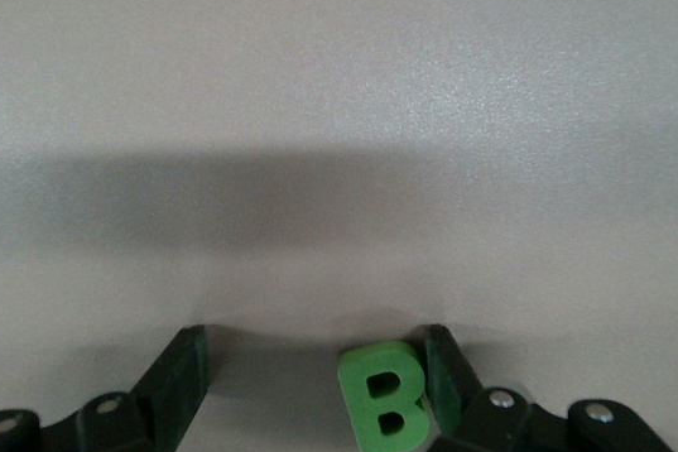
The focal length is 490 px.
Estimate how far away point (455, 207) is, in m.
0.15
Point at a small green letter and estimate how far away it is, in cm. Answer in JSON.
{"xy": [380, 376], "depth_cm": 14.5}
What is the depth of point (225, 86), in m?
0.15
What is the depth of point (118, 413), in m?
0.11
